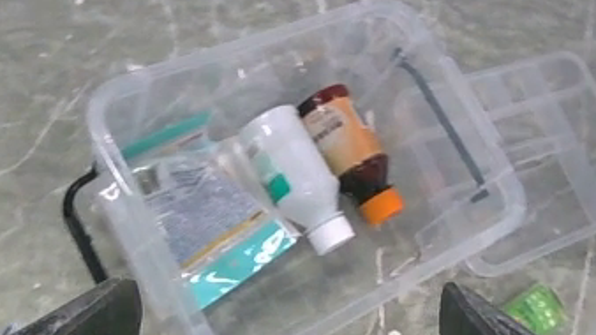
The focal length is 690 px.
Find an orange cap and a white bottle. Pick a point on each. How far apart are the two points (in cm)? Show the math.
Orange cap: at (385, 205), depth ≈ 48.1 cm
White bottle: at (291, 170), depth ≈ 45.6 cm
Offset across the image ≈ 6.8 cm
Depth offset = 48.1 - 45.6 = 2.5 cm
Total distance = sqrt(offset across the image^2 + depth offset^2) = sqrt(6.8^2 + 2.5^2) = 7.2 cm
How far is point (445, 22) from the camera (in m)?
0.604
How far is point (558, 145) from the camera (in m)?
0.597
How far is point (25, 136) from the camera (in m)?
0.447
